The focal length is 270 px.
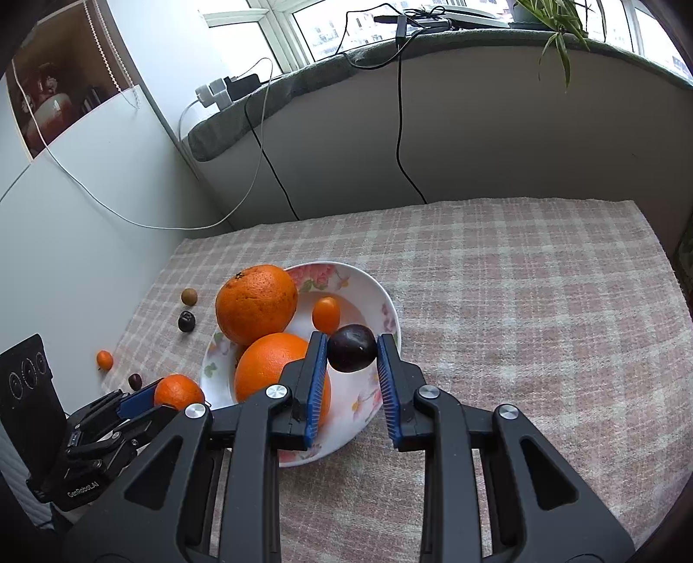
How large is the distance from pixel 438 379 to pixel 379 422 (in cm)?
5.0

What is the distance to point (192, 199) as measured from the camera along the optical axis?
1.789 ft

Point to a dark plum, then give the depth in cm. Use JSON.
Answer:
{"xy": [351, 347], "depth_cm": 11.4}

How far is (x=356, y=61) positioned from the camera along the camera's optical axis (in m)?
0.28

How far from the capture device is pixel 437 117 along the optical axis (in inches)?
12.18

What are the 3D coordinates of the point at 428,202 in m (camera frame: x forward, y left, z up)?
(0.415, -0.132, 0.118)

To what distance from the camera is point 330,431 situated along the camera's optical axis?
0.14m

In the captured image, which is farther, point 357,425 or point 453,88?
point 453,88

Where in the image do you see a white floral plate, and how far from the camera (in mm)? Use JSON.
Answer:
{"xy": [382, 298], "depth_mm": 193}

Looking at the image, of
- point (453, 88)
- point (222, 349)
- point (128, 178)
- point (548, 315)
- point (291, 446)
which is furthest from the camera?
point (128, 178)

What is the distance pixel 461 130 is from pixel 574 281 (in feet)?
0.84

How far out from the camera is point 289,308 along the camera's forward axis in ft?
0.65

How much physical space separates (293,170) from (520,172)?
0.38m

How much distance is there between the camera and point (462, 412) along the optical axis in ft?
0.22

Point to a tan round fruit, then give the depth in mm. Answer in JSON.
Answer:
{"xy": [189, 296], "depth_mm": 332}

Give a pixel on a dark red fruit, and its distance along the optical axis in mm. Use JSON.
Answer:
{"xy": [134, 380], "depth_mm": 255}

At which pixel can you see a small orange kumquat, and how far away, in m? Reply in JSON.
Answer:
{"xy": [325, 313], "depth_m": 0.212}

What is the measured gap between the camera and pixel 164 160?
461mm

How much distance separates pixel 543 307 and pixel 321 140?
1.246 feet

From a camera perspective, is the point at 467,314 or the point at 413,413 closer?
the point at 413,413

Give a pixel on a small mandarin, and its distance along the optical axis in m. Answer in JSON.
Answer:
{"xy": [178, 391], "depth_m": 0.136}

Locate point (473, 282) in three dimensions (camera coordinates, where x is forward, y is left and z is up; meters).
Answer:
(0.209, -0.106, -0.007)

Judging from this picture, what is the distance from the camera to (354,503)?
0.12 meters
